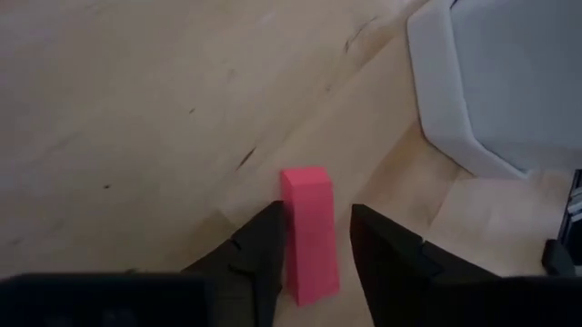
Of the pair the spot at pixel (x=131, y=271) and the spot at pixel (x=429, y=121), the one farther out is the spot at pixel (x=429, y=121).
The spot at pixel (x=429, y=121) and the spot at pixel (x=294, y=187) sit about 3.8 in from each other.
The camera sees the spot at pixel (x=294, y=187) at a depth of 4.1 in.
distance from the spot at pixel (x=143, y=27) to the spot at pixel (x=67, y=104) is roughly 1.3 in
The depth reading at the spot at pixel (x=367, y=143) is 5.6 in.
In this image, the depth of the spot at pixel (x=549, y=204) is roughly 10.4 in.
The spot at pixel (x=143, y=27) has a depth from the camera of 3.6 in.
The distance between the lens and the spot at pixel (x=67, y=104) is 3.1 in.
